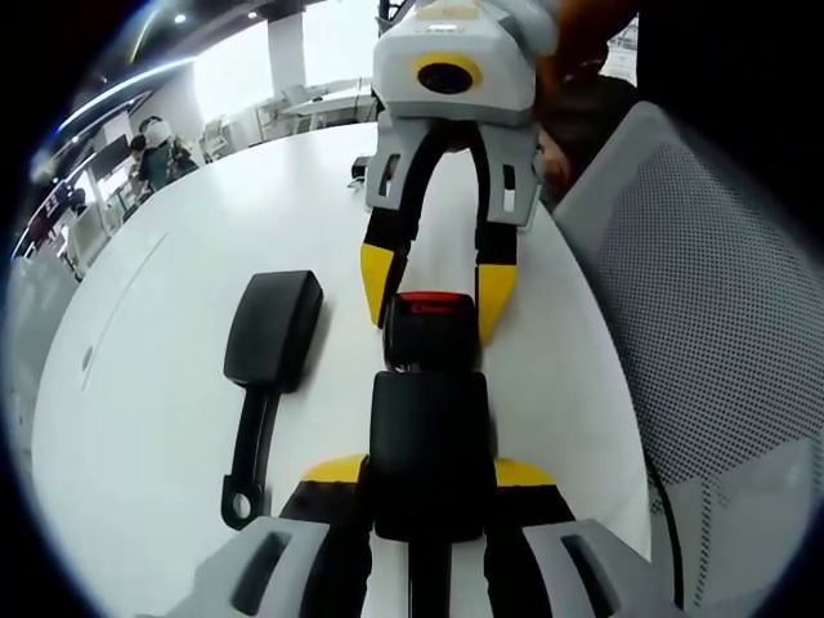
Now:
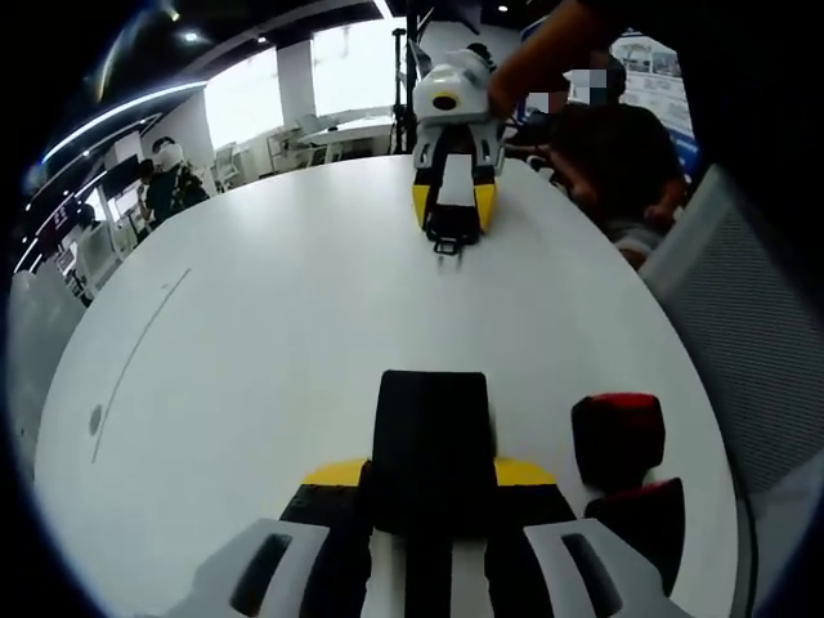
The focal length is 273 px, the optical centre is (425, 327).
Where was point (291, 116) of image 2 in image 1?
[280, 87]
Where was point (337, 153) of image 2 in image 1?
[322, 121]
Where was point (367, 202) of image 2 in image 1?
[312, 166]
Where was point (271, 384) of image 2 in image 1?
[208, 297]
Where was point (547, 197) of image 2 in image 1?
hidden
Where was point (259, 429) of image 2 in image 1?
[195, 325]
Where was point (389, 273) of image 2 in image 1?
[304, 217]
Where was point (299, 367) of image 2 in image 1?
[227, 284]
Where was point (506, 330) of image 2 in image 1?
hidden
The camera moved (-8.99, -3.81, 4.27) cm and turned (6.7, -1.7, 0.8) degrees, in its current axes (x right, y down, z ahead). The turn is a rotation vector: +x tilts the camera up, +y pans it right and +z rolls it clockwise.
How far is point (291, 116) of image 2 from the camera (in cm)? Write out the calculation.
Match in image 1: (280, 87)
Lens distortion: too large to triangulate
Depth ≈ 289.2 cm
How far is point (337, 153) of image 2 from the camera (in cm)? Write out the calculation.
Match in image 1: (322, 121)
Lens distortion: too large to triangulate
Depth ≈ 175.4 cm
